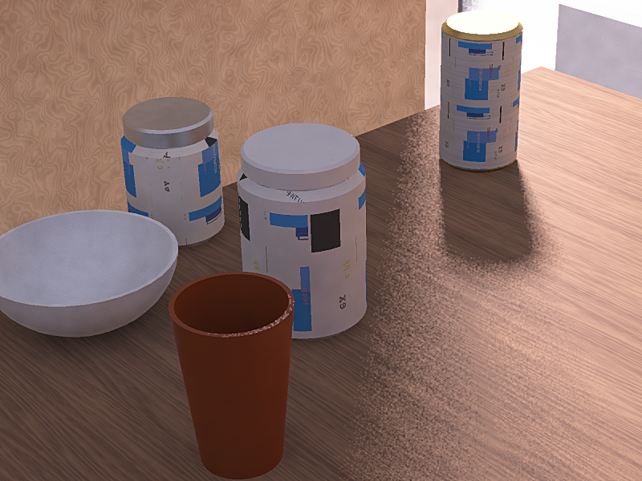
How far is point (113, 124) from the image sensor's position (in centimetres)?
120.0

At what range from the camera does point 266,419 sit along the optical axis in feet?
2.375

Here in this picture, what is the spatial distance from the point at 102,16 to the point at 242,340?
55.0cm

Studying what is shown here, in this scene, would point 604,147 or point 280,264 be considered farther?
point 604,147

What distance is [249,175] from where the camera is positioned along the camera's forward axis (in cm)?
82.6

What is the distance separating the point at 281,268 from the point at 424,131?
1.210 ft

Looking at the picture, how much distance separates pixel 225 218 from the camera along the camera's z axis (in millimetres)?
1028

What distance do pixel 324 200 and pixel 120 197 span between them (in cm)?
46.4

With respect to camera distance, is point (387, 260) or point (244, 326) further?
point (387, 260)

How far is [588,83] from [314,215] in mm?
530

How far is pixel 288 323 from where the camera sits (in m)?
0.705

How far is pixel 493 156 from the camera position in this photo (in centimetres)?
107.8

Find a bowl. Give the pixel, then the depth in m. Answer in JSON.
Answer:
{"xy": [84, 271], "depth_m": 0.941}

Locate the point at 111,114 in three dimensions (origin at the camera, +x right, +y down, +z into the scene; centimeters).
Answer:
(-19.2, -11.6, 119.5)

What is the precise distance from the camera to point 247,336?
2.249ft

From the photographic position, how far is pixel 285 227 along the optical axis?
82.1 cm

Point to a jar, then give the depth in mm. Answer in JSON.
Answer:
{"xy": [174, 167], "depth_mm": 947}

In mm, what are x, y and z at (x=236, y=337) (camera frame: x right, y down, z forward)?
(-45, 51, 684)

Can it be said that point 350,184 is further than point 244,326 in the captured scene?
Yes
